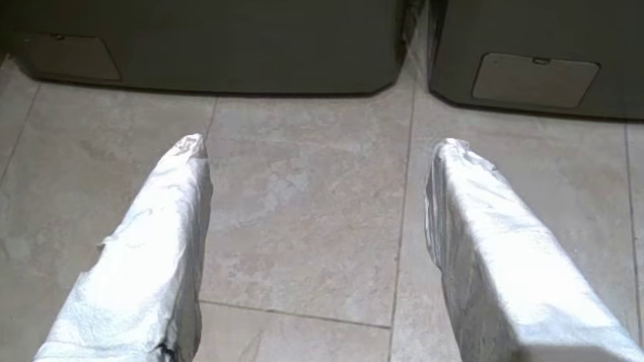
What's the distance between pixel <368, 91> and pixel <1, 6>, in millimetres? About 602 millimeters
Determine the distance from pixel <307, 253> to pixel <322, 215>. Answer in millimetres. About 69 millimeters
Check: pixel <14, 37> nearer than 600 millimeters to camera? No
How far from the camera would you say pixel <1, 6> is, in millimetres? About 959 millimeters
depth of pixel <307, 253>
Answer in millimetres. About 981 millimeters
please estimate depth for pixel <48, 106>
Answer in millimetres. About 1132 millimeters
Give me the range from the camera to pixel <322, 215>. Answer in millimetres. About 1012 millimeters
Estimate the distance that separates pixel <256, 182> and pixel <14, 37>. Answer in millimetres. About 472 millimeters
